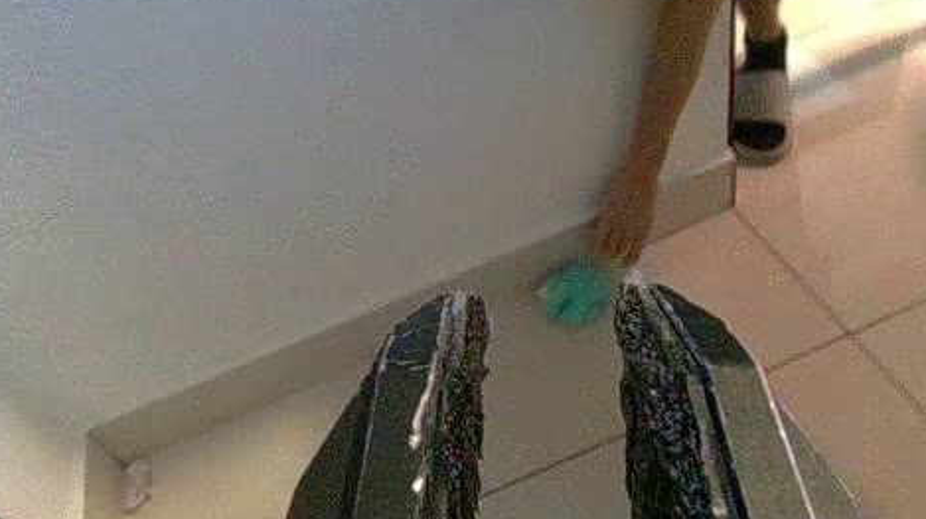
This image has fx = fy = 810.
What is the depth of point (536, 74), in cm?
84.9
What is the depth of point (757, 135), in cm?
118.9
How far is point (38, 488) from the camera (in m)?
0.841
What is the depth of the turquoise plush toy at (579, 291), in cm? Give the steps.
Physical span ≈ 9.6 cm
Edges: (550, 317), (608, 267)
Apparent span = √((608 - 550)² + (317 - 267)²) = 77 px
Distance from the camera = focal length · physical span / apparent span = 810 · 9.6 / 77 = 101.0 cm
